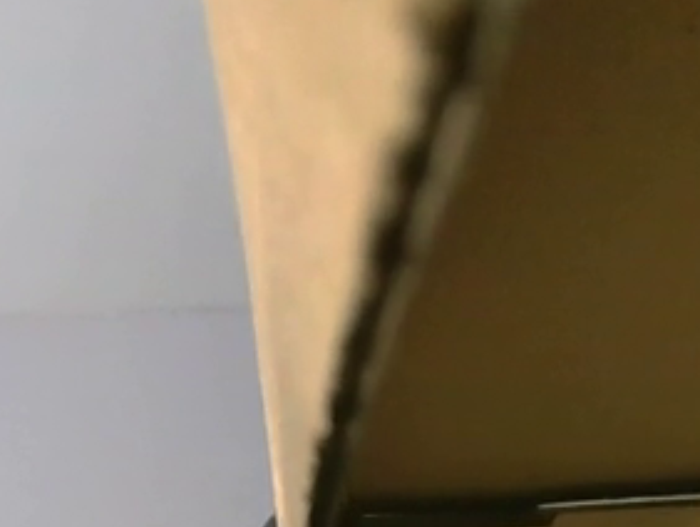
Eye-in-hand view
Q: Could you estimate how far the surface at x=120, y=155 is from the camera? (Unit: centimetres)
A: Around 79.2 cm.
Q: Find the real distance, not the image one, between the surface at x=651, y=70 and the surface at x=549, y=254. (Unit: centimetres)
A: Around 4.1 cm.
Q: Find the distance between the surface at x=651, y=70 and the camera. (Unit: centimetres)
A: Around 12.5 cm.
